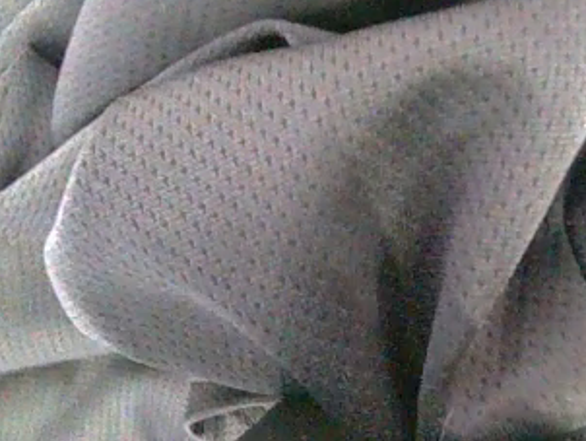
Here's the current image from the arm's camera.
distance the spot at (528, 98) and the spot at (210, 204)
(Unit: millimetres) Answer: 37mm
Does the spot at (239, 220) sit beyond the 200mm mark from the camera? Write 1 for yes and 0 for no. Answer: 0
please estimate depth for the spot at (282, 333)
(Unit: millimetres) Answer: 90mm
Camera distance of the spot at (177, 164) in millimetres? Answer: 89mm
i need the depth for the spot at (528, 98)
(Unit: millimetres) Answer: 79mm
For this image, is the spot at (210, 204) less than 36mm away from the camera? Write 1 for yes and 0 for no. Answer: 0
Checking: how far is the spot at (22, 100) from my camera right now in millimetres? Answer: 121mm
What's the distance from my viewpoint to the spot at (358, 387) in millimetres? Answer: 89mm
